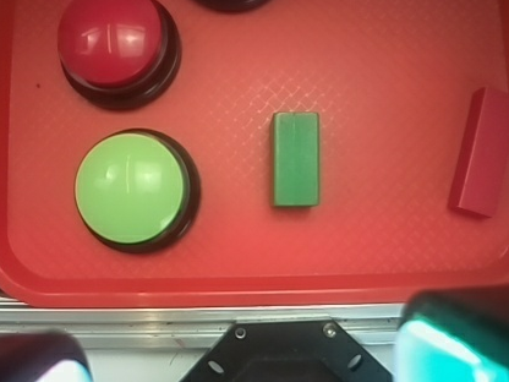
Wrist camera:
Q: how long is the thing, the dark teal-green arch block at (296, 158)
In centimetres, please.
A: 6.0cm.
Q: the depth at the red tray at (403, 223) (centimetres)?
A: 28.8cm.
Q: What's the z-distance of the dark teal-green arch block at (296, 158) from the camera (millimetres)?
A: 260mm.
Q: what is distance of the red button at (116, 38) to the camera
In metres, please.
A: 0.254m.
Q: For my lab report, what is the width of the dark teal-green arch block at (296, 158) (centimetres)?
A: 3.0cm.
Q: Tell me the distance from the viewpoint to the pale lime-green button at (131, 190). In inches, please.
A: 10.0in.
